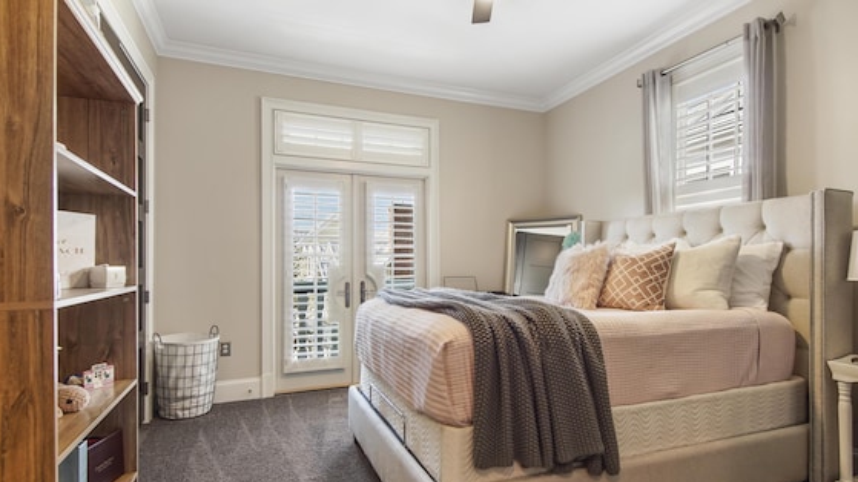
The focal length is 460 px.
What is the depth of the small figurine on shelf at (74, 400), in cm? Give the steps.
Edges: (57, 398), (90, 398)
True span ≈ 9.3 cm
Apparent span = 90 - 57 = 33 px
Depth = focal length × true span / apparent span = 460 × 9.3 / 33 = 129.6 cm
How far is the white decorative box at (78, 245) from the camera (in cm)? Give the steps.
Edges: (76, 212), (76, 287)
True span ≈ 24.6 cm
Apparent span = 287 - 212 = 75 px
Depth = focal length × true span / apparent span = 460 × 24.6 / 75 = 150.9 cm
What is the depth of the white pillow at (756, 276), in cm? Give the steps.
Edges: (766, 242), (748, 308)
True span ≈ 34.2 cm
Apparent span = √((766 - 748)² + (308 - 242)²) = 68 px
Depth = focal length × true span / apparent span = 460 × 34.2 / 68 = 231.4 cm
